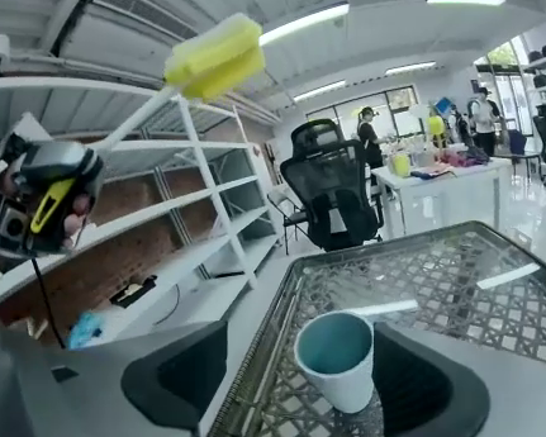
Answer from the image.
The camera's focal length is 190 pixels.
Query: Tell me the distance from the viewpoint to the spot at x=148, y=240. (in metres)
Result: 1.546 m
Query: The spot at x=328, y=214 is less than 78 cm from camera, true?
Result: no
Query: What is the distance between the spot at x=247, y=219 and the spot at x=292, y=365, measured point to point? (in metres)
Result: 1.880 m
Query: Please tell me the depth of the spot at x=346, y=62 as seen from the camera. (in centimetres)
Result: 299.4 cm
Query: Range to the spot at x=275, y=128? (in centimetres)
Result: 523.9 cm
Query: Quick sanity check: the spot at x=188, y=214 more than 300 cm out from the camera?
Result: no
